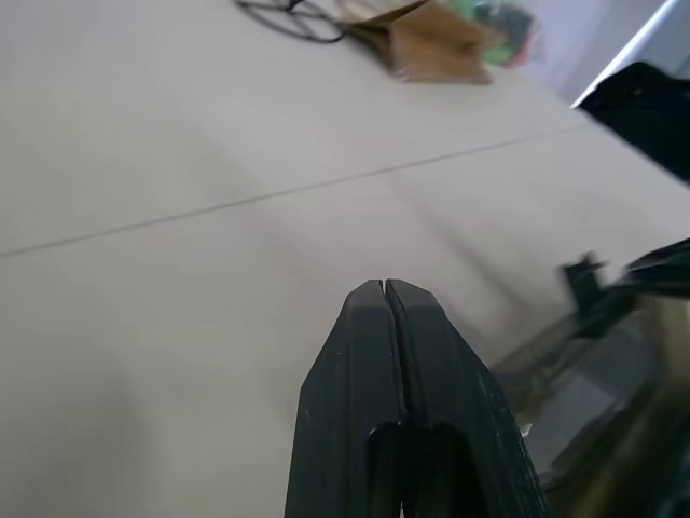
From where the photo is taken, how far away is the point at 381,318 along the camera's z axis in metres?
0.07

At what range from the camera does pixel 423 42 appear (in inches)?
19.13

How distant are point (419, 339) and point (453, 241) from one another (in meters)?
0.22

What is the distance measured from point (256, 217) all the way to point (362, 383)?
17.5 cm

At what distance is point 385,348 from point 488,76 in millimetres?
626

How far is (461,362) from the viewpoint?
6.7 cm

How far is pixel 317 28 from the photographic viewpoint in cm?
47.2

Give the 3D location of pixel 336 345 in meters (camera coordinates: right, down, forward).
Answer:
(-0.001, 0.014, 0.071)

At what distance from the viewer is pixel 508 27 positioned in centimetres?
62.7

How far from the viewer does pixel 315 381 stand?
0.07 metres

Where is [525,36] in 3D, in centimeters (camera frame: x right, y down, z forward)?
(28.5, -35.7, 65.8)

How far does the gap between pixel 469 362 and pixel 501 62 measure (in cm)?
75.0

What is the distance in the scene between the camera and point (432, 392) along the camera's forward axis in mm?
61

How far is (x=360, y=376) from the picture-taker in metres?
0.06

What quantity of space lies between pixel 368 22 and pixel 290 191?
0.32 m

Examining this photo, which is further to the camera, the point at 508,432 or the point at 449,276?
the point at 449,276

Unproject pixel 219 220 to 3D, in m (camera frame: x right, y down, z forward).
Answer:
(-0.063, -0.021, 0.214)

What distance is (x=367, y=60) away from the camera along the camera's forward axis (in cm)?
46.1
